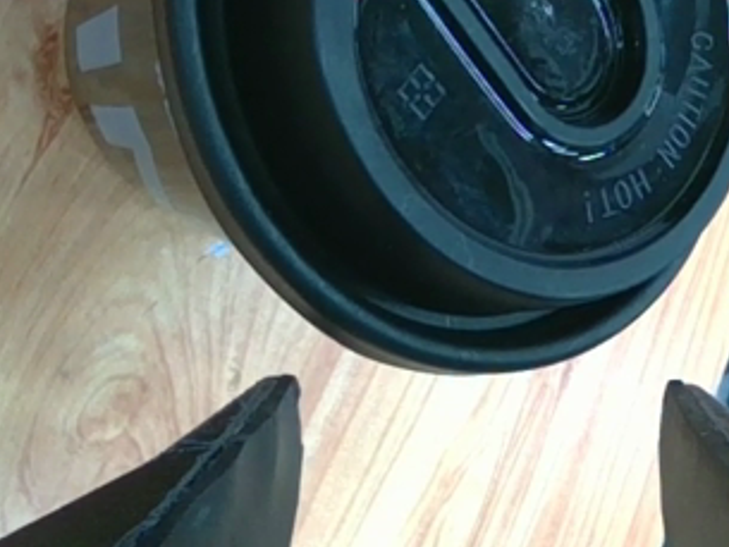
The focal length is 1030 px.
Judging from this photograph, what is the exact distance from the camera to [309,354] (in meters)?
0.23

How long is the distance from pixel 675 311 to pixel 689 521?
178mm

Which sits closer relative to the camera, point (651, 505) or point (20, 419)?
point (20, 419)

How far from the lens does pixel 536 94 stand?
0.401 ft

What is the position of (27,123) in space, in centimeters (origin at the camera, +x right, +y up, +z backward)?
(-6.1, 2.8, -19.8)

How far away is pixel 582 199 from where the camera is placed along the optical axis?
12.4 cm

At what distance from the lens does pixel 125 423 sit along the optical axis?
211mm

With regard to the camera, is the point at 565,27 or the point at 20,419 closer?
the point at 565,27

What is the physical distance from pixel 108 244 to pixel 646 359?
6.04 inches

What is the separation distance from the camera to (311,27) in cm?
10.6

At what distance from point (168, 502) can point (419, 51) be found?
54mm

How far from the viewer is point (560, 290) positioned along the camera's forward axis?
12.1 cm

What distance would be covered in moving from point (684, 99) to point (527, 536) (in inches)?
6.42

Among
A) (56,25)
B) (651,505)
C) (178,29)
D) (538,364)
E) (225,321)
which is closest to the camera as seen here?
(178,29)

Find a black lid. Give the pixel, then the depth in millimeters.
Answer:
(503, 56), 120 millimeters

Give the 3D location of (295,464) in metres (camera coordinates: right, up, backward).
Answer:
(-0.009, -0.027, -0.148)

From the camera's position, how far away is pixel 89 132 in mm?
202

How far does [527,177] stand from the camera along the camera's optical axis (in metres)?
0.12
